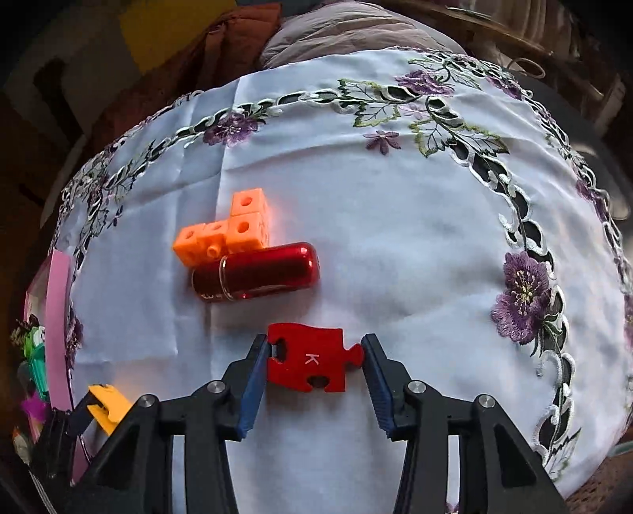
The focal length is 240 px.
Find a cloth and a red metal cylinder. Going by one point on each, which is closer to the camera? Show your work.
Cloth: at (420, 172), depth ≈ 15.0 cm
Red metal cylinder: at (242, 275), depth ≈ 12.2 cm
Depths: 12.2 < 15.0
Closer: red metal cylinder
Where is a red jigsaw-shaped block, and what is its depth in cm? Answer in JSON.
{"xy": [315, 352], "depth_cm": 10.9}
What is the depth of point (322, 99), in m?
0.190
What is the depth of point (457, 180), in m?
0.143
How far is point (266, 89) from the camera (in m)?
0.212
